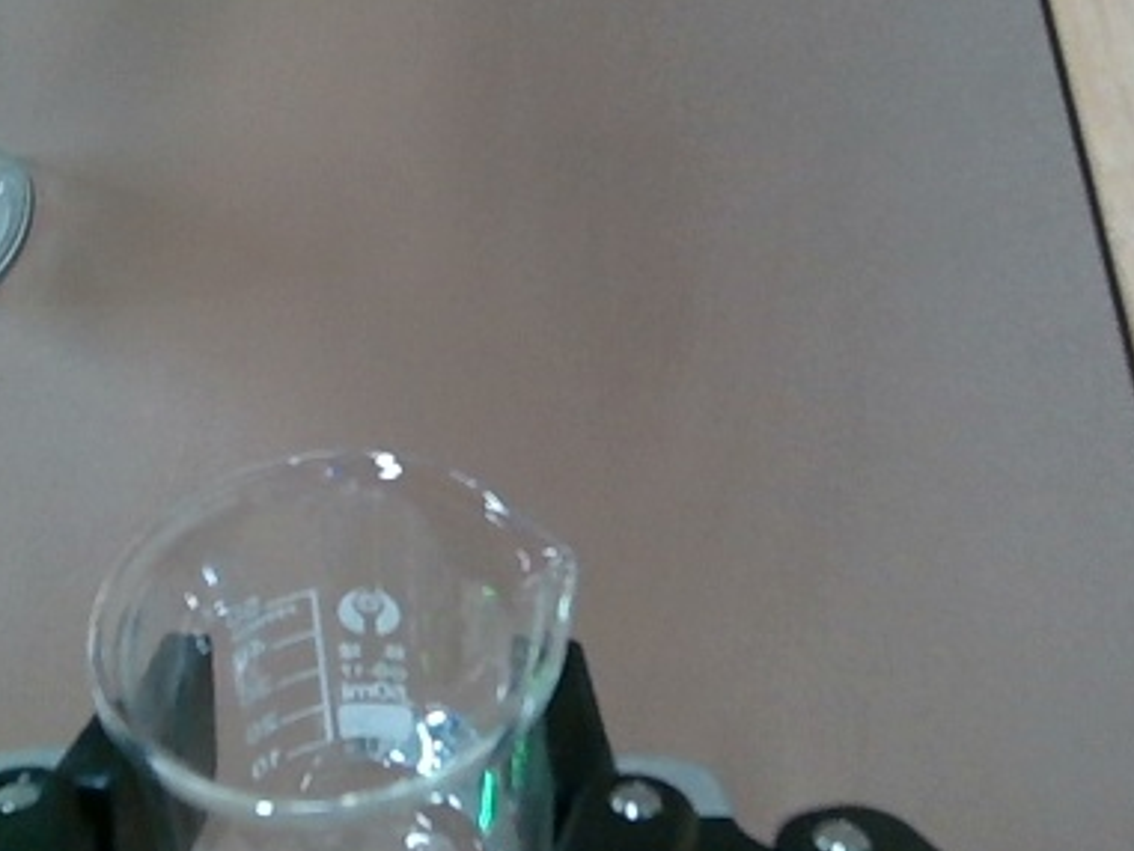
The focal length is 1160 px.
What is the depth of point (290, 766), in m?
0.175
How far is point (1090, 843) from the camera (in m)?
0.245
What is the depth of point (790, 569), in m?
0.296
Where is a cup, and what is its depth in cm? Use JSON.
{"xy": [349, 769], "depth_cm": 17.6}
